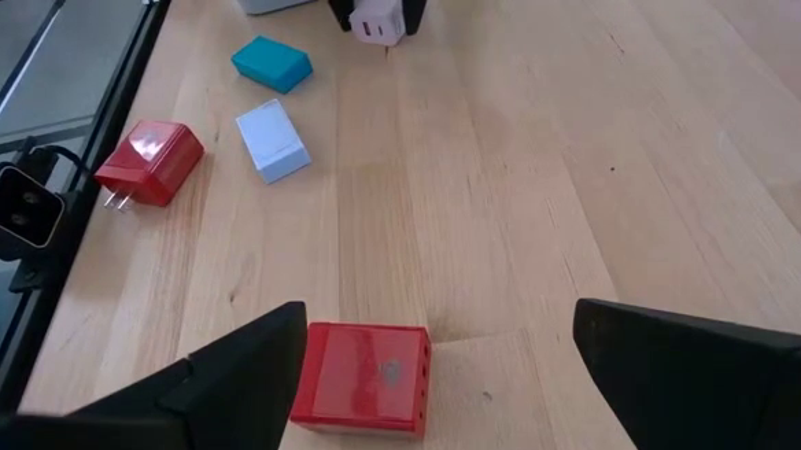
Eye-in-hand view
Question: In your own frame, how far and which ways do you need to move to touch the red plug-like block near (361,395)?
Answer: 2.9 centimetres to the left, 6.9 centimetres down, 5.8 centimetres forward

